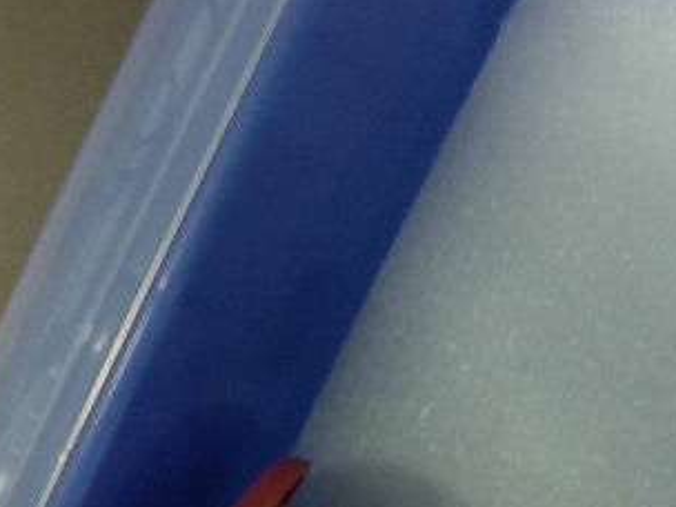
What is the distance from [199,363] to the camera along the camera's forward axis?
6.48 inches

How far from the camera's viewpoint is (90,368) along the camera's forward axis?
15.6 cm

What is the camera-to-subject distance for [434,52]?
183 millimetres

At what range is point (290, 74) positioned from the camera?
0.158 metres

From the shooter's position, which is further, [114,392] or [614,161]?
[614,161]

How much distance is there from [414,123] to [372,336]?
0.129 ft

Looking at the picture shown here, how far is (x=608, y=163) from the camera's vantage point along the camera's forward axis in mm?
186

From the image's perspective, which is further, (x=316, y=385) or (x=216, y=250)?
(x=316, y=385)

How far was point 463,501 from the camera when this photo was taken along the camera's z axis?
0.184 metres

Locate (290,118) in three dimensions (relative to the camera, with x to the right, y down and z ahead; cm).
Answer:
(-0.7, -2.0, 16.1)

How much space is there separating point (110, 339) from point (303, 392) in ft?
0.146

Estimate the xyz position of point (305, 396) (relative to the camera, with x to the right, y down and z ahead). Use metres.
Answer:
(-0.006, 0.026, 0.190)

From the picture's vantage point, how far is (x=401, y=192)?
189mm

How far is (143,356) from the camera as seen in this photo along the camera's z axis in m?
0.155

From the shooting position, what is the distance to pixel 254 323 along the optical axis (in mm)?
172

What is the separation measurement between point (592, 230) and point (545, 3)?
43 millimetres

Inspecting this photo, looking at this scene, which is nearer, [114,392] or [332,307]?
[114,392]

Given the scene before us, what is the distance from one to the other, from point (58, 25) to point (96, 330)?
96mm

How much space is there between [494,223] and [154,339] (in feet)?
0.219

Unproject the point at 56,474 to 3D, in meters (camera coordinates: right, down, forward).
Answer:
(-0.041, 0.032, 0.155)

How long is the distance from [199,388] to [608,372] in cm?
7.2
